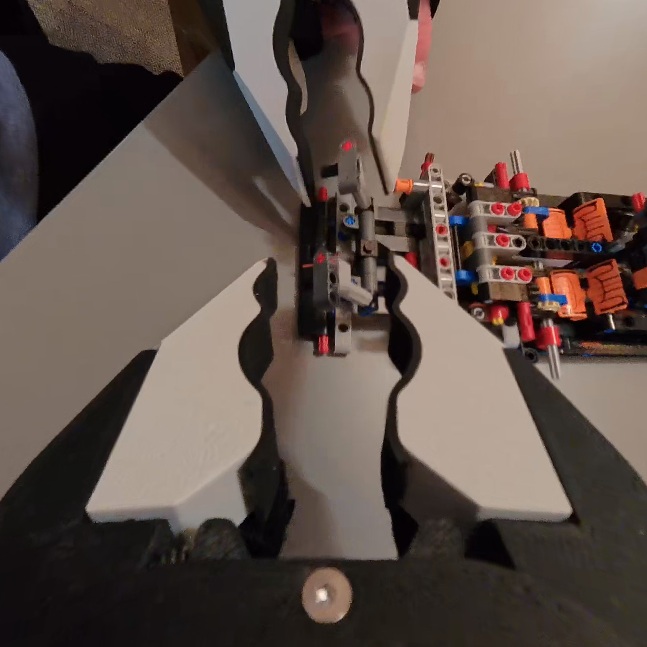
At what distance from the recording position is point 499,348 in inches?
3.67

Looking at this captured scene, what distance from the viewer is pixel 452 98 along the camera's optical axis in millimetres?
257

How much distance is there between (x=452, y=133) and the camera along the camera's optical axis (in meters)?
0.249

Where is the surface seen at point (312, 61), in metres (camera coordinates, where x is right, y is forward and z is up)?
(-0.007, 0.251, 0.162)

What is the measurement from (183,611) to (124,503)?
2.1cm

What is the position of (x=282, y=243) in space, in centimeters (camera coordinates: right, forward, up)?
(-2.1, 21.7, 4.3)

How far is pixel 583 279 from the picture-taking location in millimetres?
210

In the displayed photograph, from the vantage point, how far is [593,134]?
0.858 feet

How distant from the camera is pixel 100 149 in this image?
11.14 inches

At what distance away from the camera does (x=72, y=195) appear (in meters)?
0.210

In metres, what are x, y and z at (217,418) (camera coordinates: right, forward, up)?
(-0.019, 0.078, -0.016)

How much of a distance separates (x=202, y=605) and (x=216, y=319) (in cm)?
6.2

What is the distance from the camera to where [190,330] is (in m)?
0.098

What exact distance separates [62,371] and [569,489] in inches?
7.66

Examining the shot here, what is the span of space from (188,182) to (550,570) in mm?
219

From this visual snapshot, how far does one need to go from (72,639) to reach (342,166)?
0.527ft

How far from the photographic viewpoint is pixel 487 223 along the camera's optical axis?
19.3 centimetres
